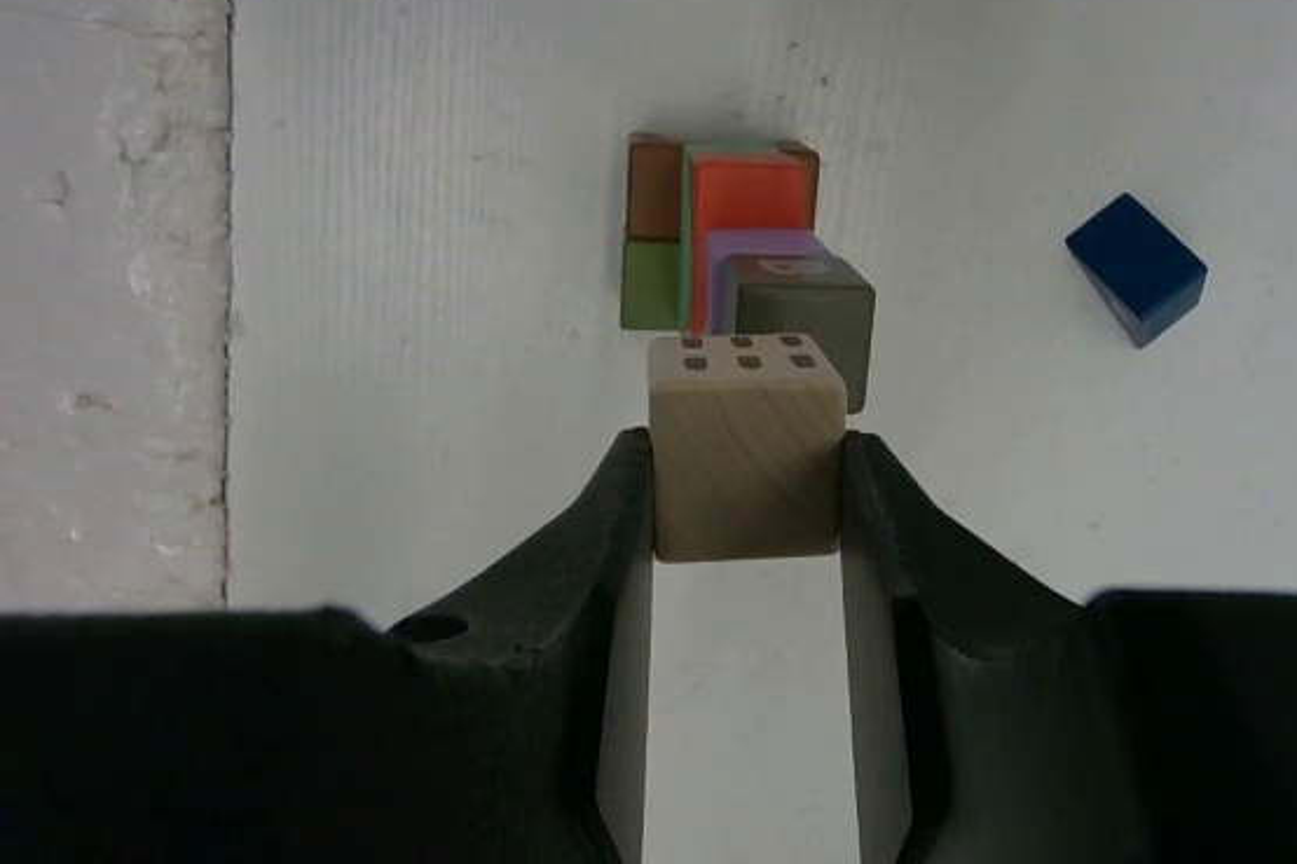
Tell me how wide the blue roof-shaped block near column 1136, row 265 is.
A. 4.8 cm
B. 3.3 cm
B
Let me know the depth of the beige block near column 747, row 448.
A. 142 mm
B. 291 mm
A
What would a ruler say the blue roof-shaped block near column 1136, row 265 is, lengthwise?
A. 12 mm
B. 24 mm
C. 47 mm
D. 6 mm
C
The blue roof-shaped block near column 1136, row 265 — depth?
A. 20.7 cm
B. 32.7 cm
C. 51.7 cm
B
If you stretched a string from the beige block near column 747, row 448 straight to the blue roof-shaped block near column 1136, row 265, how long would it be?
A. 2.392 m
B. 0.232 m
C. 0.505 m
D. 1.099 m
B
